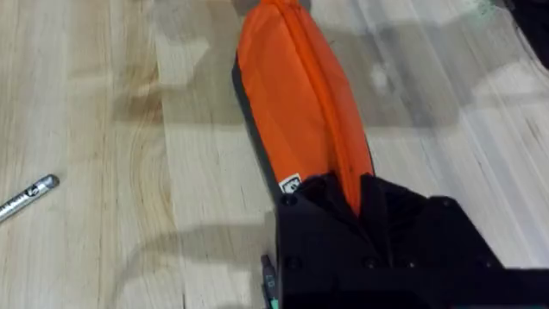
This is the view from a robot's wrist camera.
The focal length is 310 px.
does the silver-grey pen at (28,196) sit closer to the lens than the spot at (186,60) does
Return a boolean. true
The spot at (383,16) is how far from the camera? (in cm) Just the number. 34.2
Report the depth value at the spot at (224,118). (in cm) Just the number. 30.0
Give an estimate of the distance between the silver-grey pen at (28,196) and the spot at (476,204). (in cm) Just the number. 38.4
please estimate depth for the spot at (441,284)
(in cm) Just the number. 9.8
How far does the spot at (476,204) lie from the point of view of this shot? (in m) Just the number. 0.270
